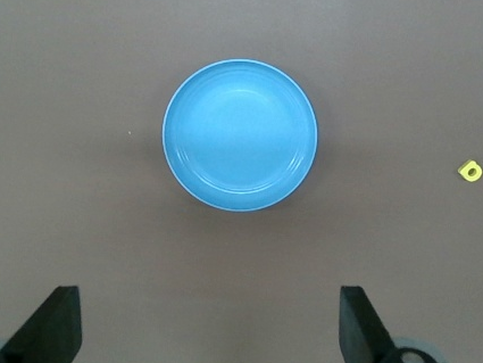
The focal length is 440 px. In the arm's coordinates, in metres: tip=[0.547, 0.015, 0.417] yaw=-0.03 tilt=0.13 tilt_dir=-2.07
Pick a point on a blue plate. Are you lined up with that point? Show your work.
Blue plate: pixel (239, 129)
Going straight down, the gripper lands at: (249, 112)
Offset right in the picture ≈ -0.013 m
Offset up in the picture ≈ -0.021 m
Picture right, in the arm's axes = (cos(yaw), sin(yaw)) = (cos(-0.03), sin(-0.03)) = (1.000, -0.030)
Picture up, in the arm's axes = (-sin(yaw), cos(yaw)) = (0.030, 1.000)
Move = offset right × picture right + offset up × picture up = -0.013 × (1.000, -0.030) + (-0.021) × (0.030, 1.000) = (-0.014, -0.021) m
New position = tip + move = (0.547, 0.015) + (-0.014, -0.021) = (0.533, -0.006) m
Length of the move = √((-0.014)² + (-0.021)²) = 0.025 m
Lined up (within 0.02 m)? 0.025 ≥ 0.02, so no
